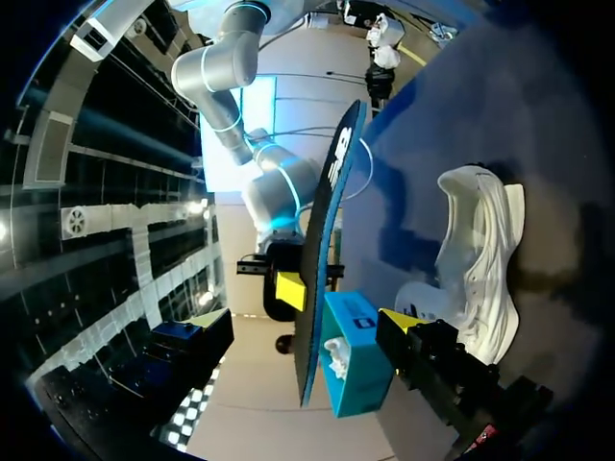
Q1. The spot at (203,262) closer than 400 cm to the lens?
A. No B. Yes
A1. A

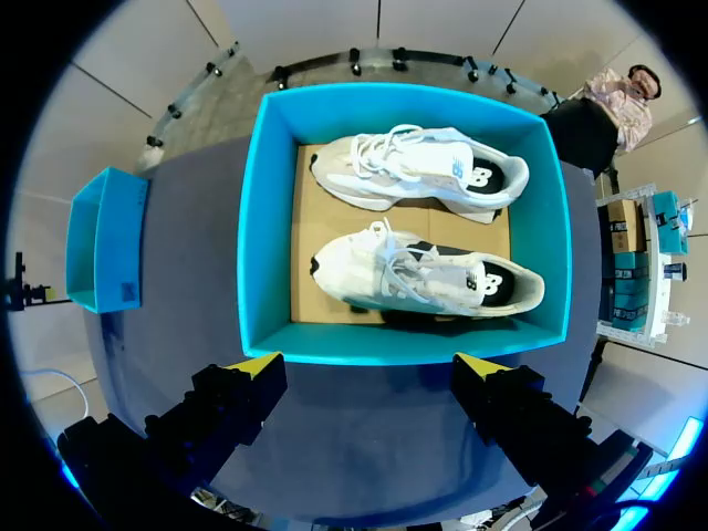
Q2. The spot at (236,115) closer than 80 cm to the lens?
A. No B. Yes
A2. A

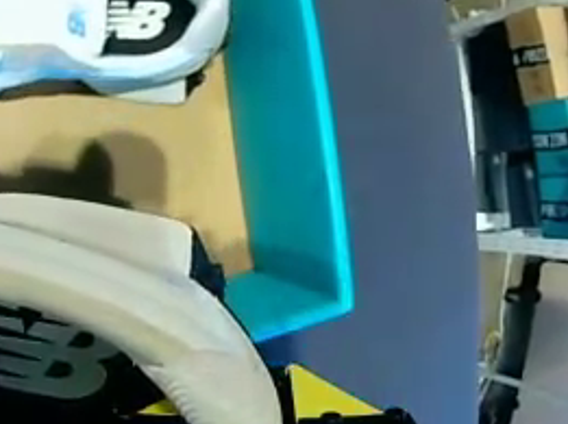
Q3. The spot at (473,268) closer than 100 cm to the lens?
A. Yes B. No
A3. A

